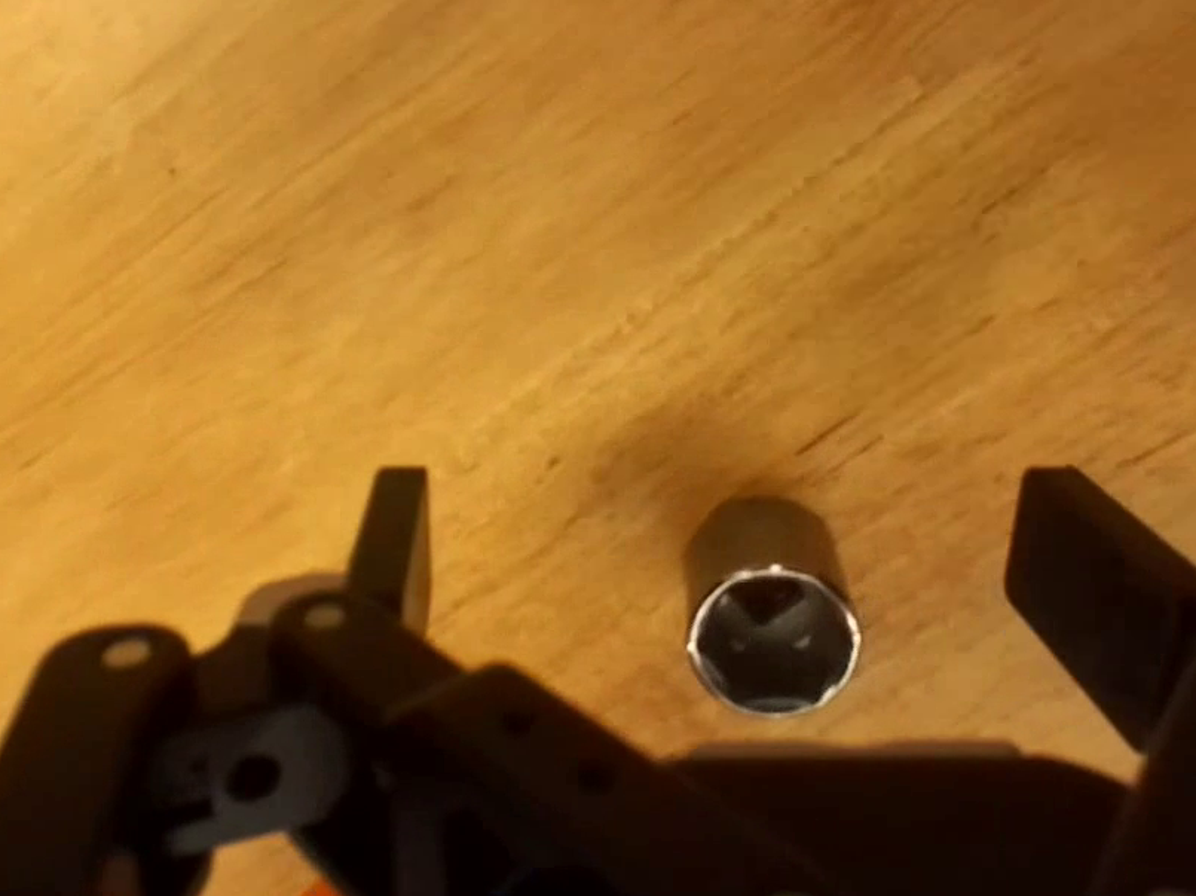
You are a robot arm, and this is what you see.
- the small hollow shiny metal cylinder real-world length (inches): 1.5
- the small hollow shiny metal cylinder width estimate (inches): 1.0
